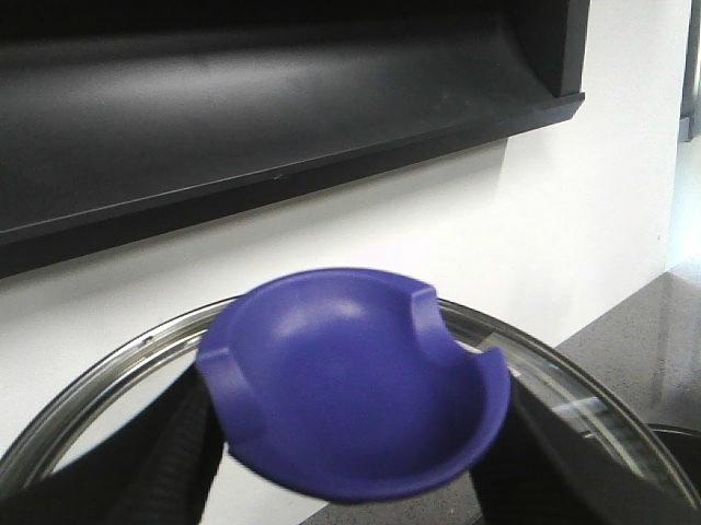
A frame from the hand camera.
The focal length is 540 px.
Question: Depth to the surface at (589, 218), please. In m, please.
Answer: Around 0.670 m.

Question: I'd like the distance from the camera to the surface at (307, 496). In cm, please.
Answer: About 8.6 cm from the camera.

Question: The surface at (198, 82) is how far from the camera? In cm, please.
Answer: The depth is 30.4 cm.

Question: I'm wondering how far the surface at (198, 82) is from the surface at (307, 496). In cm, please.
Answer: 26.5 cm or so.

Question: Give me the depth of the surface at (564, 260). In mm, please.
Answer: About 655 mm.

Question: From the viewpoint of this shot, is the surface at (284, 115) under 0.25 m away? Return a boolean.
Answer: false

